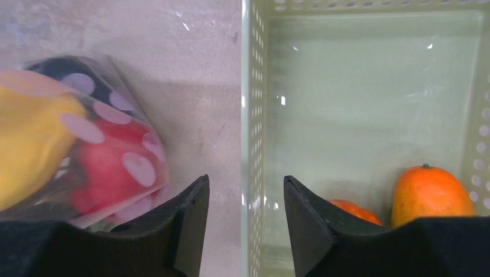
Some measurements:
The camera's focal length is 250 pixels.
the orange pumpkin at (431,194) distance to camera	20.1 cm
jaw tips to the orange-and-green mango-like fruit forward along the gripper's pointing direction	2.0 cm
